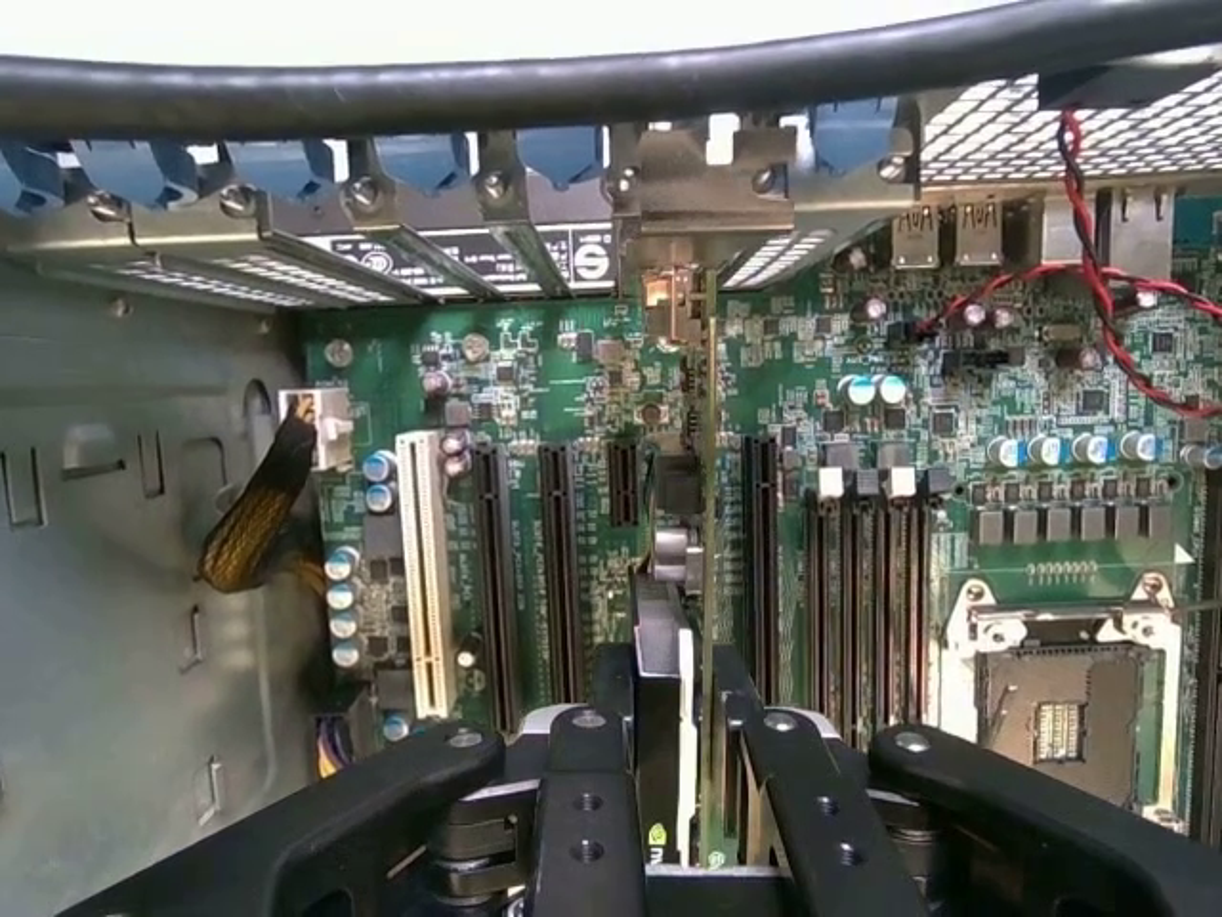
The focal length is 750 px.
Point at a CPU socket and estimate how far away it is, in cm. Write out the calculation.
Pixel: (1053, 719)
Endpoints: (936, 674), (1181, 698)
Apparent span = √((1181 − 936)² + (698 − 674)²) = 246 px
Physical span ≈ 8.0 cm
Depth = focal length × physical span ÷ apparent span = 750 × 8.0 ÷ 246 = 24.4 cm
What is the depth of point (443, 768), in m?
0.10
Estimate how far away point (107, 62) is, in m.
0.07
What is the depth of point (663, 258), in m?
0.13
